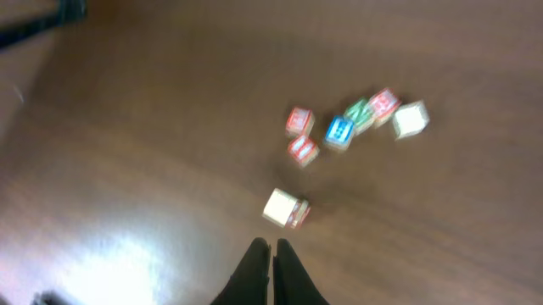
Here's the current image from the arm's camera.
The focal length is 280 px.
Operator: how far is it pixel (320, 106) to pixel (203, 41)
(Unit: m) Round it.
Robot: 0.28 metres
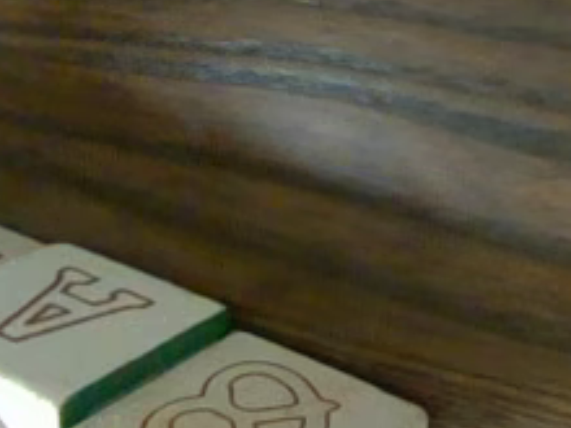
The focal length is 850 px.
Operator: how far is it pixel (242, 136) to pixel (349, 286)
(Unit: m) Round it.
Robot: 0.02 metres
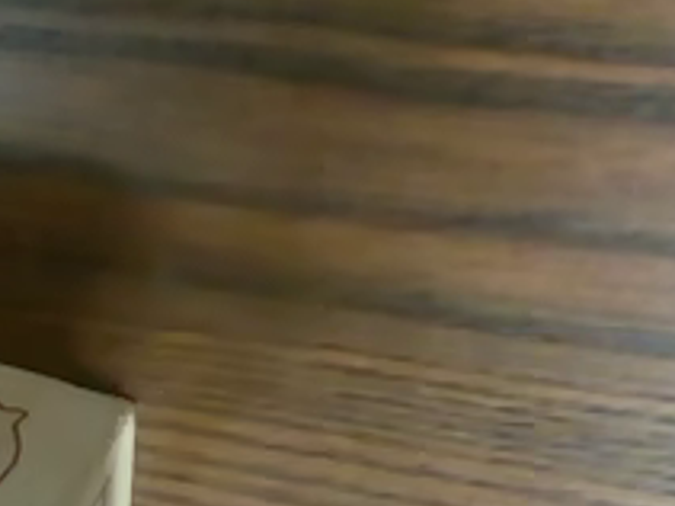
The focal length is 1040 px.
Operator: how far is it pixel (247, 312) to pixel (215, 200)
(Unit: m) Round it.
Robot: 0.01 metres
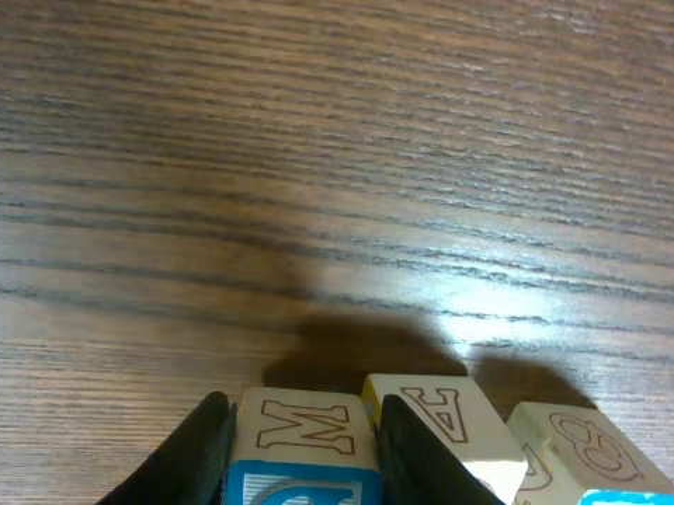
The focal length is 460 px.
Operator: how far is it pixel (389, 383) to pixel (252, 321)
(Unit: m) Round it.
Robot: 0.04 metres
